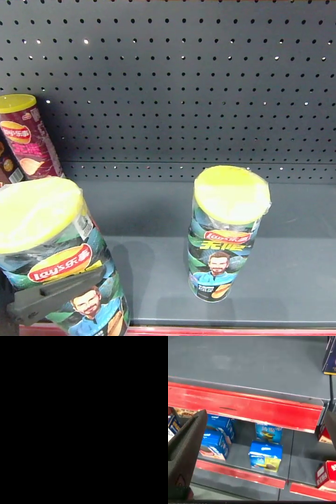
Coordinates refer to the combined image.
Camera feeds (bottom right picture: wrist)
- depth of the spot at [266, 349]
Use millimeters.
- 269 mm
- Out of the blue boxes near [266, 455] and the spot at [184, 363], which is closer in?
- The spot at [184, 363]
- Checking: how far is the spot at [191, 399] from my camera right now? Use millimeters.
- 244 mm
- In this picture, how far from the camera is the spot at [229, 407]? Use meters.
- 0.236 m
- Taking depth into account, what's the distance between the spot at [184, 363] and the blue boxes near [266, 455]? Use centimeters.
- 33.9 cm
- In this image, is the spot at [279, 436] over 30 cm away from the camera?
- Yes
